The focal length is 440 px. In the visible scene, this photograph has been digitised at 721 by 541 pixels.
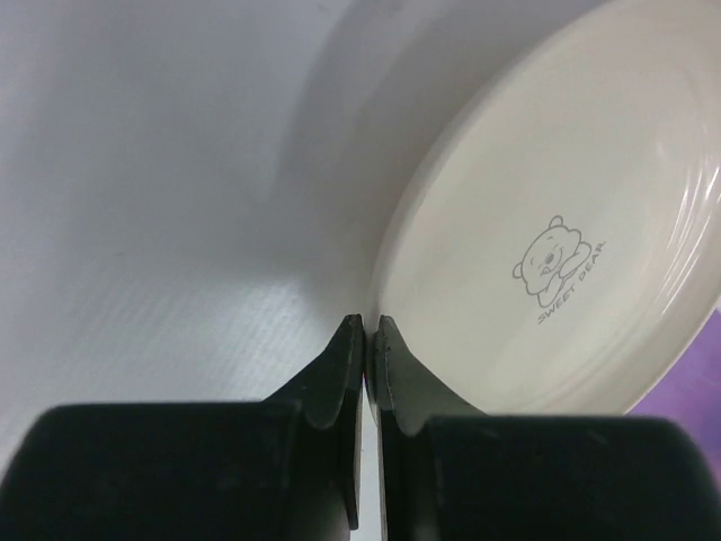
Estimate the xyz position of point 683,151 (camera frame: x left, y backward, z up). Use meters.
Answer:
(-0.136, -0.186, 0.051)

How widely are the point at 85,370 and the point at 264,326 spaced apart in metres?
0.059

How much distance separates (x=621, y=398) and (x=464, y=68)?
184mm

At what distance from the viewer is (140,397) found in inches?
6.01

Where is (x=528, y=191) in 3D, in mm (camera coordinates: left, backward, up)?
(-60, -162, 30)

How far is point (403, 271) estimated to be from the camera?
0.154 m

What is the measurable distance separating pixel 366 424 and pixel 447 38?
126mm

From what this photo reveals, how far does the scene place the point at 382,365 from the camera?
0.327 feet

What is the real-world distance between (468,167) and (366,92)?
0.042m

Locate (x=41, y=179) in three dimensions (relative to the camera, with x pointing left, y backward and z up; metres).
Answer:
(0.088, -0.118, 0.025)

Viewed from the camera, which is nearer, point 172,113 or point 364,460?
point 364,460

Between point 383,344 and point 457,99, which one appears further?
point 457,99

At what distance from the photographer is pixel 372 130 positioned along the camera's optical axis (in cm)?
14.9

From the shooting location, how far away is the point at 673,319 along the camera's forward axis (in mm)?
224

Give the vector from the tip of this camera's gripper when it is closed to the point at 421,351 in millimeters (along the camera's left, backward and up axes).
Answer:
(-21, -24, -12)

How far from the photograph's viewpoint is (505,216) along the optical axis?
0.163 metres

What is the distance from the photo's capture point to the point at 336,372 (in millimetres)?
95

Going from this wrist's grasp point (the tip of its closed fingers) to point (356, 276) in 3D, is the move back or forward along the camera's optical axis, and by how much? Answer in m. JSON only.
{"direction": "forward", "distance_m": 0.021}

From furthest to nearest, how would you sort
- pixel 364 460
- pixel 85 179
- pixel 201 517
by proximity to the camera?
pixel 85 179, pixel 364 460, pixel 201 517

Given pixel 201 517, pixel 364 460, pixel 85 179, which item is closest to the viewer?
pixel 201 517

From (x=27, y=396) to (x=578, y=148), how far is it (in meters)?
0.207

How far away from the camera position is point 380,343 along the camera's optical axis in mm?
116

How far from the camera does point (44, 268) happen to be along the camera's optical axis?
0.126 meters

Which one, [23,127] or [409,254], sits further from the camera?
[409,254]

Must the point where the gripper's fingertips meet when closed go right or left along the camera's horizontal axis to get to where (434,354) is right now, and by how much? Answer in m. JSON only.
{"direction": "right", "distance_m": 0.026}

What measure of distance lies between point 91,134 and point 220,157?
0.111 feet

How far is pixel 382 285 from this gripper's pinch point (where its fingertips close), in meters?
0.016
